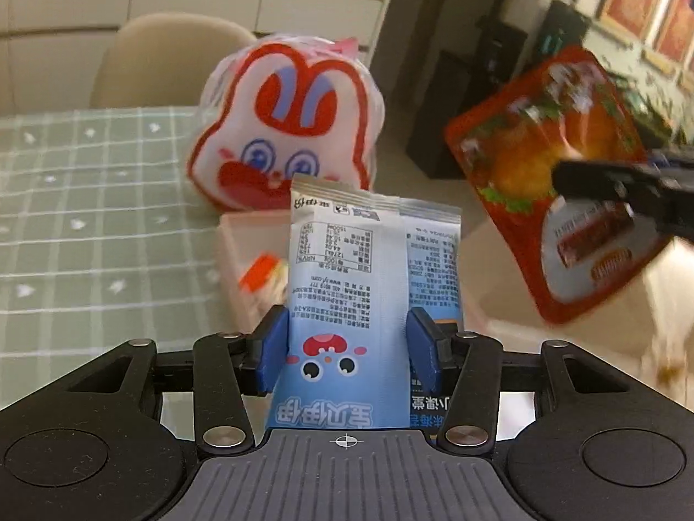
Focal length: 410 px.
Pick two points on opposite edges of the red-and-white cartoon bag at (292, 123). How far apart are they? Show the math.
Actual size ~ 20.1 cm
Endpoints: (198, 123), (382, 123)
Size in pixels = 382 - 198 = 184 px
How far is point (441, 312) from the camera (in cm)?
16.6
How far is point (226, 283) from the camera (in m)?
0.351
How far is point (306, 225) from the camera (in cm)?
17.2
